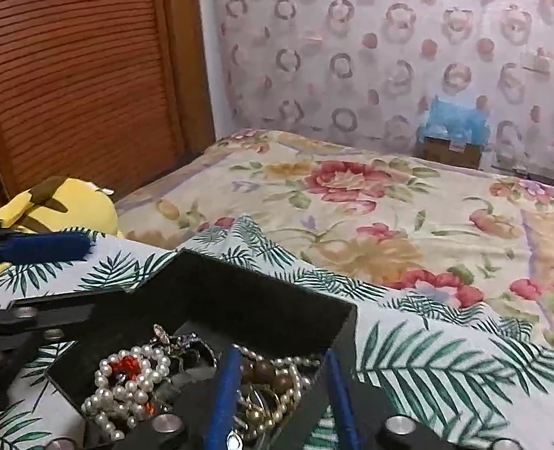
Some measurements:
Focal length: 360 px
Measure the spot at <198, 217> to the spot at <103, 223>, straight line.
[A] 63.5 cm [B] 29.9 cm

B

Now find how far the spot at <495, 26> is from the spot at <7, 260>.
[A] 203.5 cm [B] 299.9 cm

A

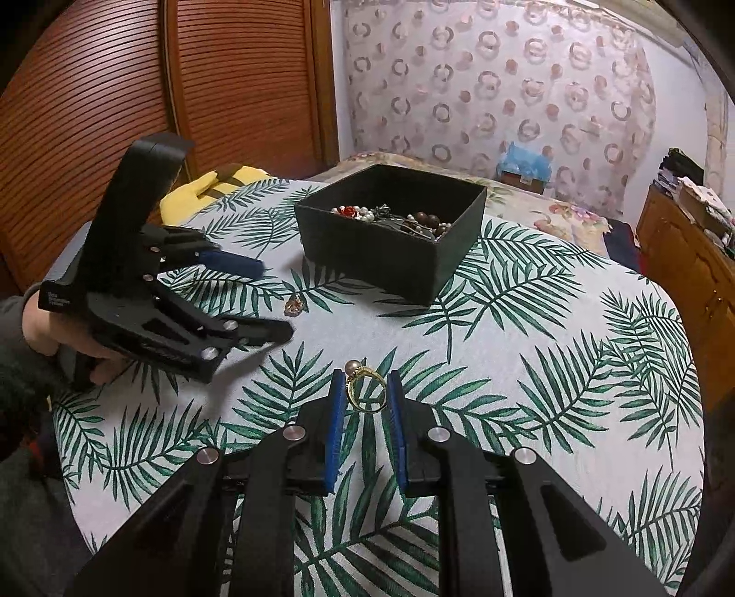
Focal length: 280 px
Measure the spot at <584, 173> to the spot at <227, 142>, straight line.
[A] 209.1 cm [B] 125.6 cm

A

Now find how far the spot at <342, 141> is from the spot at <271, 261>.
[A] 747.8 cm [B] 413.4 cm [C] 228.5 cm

C

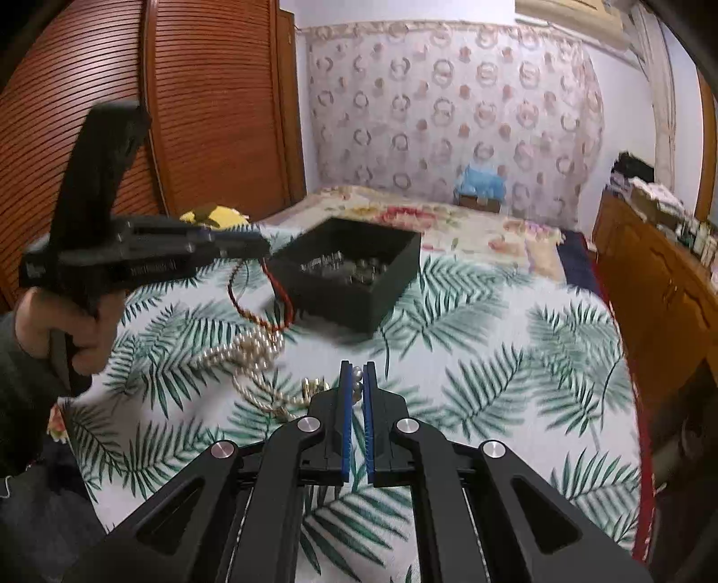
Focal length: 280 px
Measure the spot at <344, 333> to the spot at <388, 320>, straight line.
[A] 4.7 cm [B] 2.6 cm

A

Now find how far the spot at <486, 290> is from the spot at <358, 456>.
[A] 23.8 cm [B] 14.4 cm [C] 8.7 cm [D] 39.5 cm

A

